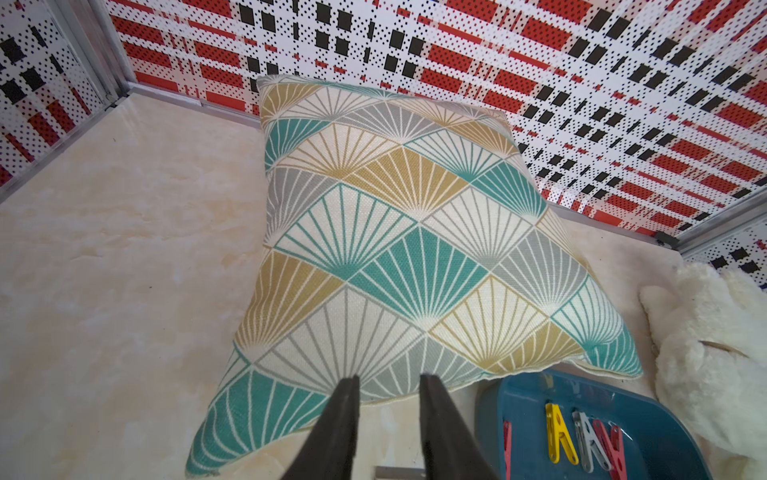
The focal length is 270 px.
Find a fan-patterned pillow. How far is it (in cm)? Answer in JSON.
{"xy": [394, 233], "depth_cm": 21.6}
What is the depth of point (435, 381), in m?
0.09
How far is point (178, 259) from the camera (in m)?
0.32
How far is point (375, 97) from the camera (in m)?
0.31
